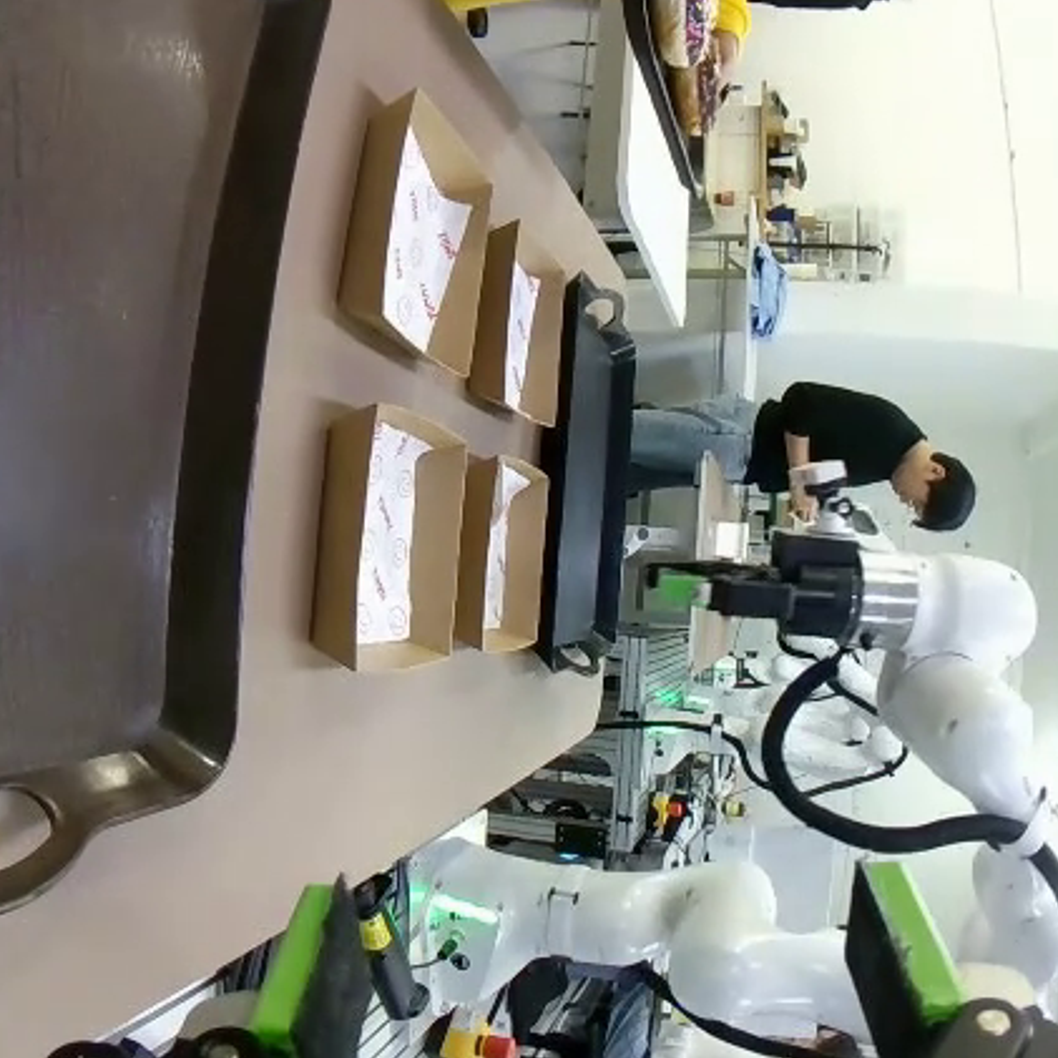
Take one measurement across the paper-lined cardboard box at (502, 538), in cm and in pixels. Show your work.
Real span ≈ 15.5 cm
Opposite edges: (494, 652), (508, 459)
Span in pixels = sqrt((508 - 494)^2 + (652 - 459)^2) = 194 px
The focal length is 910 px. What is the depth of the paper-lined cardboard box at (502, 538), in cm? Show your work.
Distance from the camera = focal length * real span / span in pixels = 910 * 15.5 / 194 = 72.7 cm
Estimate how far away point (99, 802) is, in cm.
28.9
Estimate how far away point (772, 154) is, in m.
4.449
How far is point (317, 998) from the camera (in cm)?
10.3
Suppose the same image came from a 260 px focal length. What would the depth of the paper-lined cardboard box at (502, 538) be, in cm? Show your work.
Distance from the camera = focal length * real span / span in pixels = 260 * 15.5 / 194 = 20.8 cm
